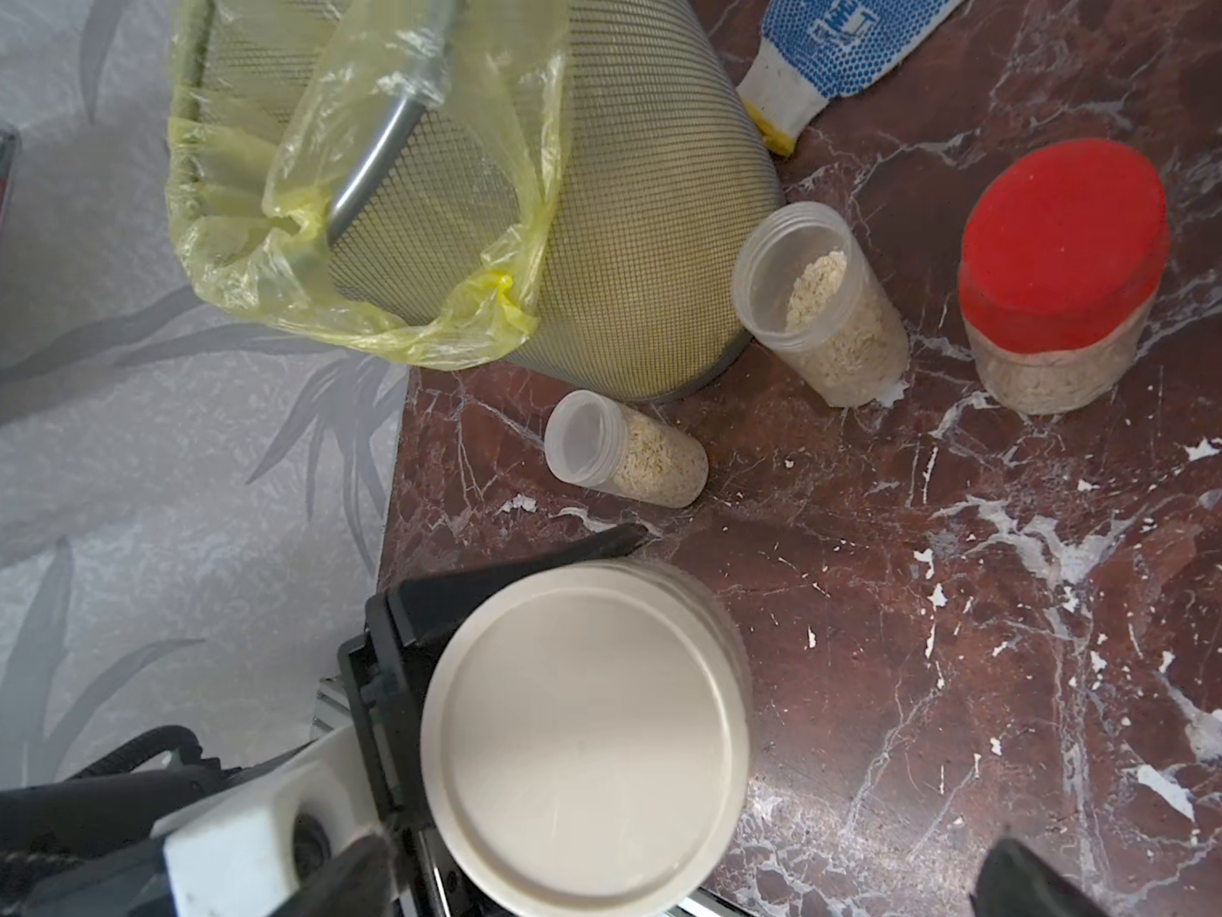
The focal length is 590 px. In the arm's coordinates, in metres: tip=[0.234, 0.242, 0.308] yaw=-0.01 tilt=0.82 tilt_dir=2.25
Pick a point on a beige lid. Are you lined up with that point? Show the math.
Beige lid: pixel (586, 754)
Going straight down, the gripper lands at: (972, 685)
Gap right in the image ≈ -0.044 m
Gap up in the image ≈ 0.007 m (as if seen from straight overhead; perspective puts the point's pixel below the landing spot)
Image right, in the arm's axes = (cos(yaw), sin(yaw)) = (cos(-0.01), sin(-0.01)) = (1.000, -0.010)
Image up, in the arm's axes = (-sin(yaw), cos(yaw)) = (0.010, 1.000)
Move = gap right × image right + gap up × image up = -0.044 × (1.000, -0.010) + 0.007 × (0.010, 1.000) = (-0.044, 0.007) m
Goal = tip + move = (0.234, 0.242) + (-0.044, 0.007) = (0.190, 0.249) m
Length of the move = √((-0.044)² + 0.007²) = 0.045 m
Lined up (within 0.02 m)? 0.045 ≥ 0.02, so no
